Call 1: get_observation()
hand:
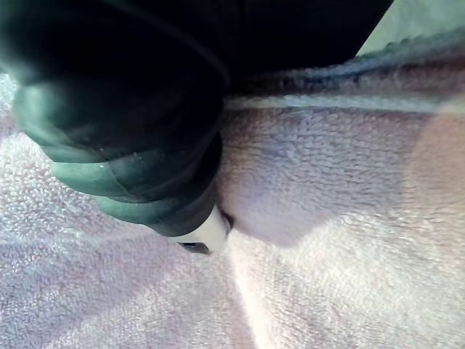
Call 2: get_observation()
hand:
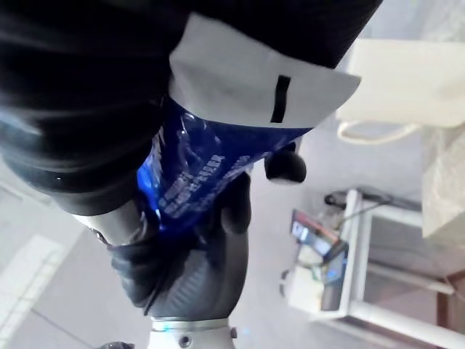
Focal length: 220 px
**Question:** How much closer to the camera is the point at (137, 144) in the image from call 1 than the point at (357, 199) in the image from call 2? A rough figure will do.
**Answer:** 87 cm.

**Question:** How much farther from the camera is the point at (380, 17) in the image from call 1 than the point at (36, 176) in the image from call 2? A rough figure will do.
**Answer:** 3 cm.

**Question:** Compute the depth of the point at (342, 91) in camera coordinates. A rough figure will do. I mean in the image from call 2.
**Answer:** 8 cm.

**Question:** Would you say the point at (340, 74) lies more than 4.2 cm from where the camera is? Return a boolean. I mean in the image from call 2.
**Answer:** True

